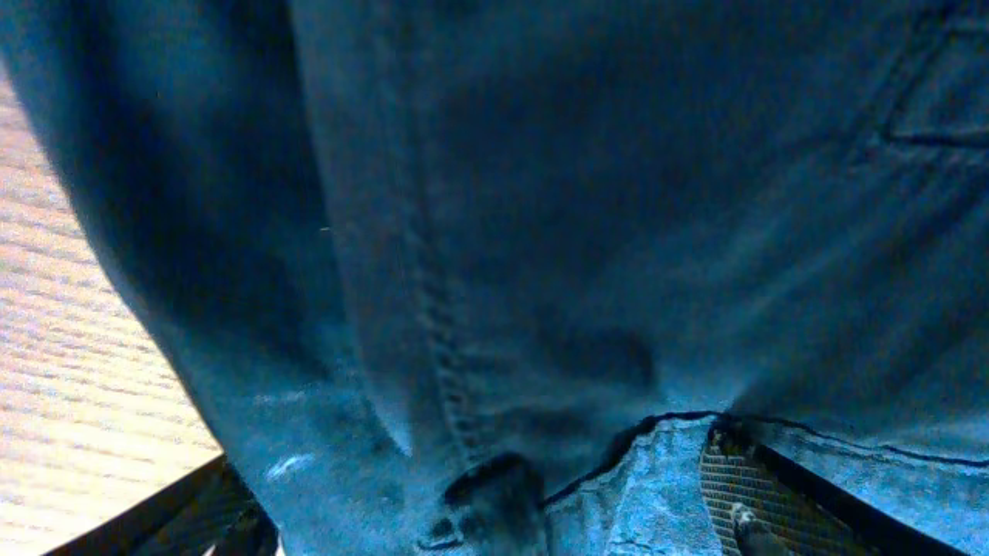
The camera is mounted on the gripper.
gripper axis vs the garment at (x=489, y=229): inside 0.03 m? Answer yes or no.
no

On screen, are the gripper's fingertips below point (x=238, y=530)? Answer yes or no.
no

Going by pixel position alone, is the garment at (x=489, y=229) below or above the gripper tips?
above

